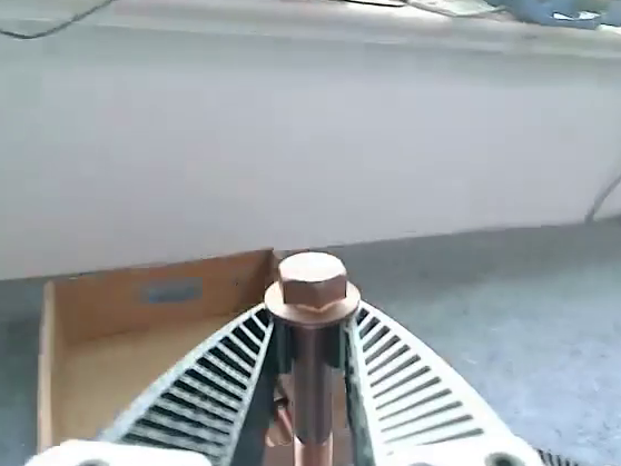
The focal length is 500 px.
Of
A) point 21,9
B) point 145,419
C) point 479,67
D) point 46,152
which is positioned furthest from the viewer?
point 479,67

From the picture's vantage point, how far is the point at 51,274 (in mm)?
482

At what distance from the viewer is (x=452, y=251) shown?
0.61 metres

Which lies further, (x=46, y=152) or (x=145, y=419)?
(x=46, y=152)

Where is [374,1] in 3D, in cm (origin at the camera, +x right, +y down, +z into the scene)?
(5.3, -19.3, 41.9)

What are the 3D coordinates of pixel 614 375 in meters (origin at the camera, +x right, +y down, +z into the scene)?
(0.288, 0.135, 0.475)

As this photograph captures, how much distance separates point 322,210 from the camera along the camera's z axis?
1.828ft

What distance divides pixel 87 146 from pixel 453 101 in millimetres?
362

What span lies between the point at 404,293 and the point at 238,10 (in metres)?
0.32

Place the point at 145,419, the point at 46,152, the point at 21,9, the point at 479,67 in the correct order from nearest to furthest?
1. the point at 145,419
2. the point at 21,9
3. the point at 46,152
4. the point at 479,67

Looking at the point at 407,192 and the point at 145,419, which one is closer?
the point at 145,419

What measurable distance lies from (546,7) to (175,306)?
0.45 metres

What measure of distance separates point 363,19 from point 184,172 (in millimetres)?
209

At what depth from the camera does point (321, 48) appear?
0.45 m

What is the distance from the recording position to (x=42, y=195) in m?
0.44

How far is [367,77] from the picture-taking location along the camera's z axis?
0.48 m

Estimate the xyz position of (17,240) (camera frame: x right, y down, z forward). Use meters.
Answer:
(-0.258, 0.007, 0.451)

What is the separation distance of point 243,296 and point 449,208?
0.978 ft

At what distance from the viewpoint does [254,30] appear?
0.39 m

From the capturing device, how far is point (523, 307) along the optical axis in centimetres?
54.4

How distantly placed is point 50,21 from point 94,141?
0.333 feet

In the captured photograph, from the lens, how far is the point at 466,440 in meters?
0.08

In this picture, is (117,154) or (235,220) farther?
(235,220)
